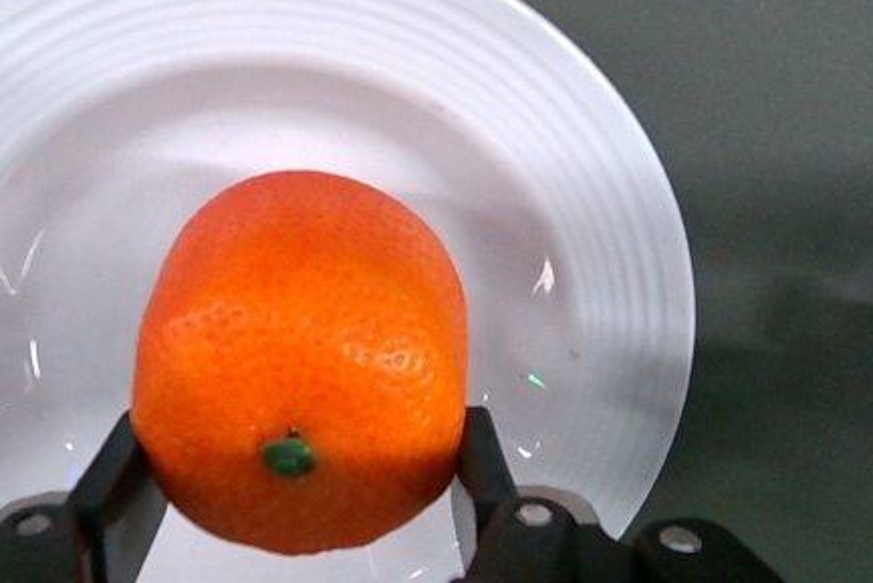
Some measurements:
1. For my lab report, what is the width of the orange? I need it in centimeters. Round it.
6 centimetres
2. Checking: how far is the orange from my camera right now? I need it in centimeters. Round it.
13 centimetres
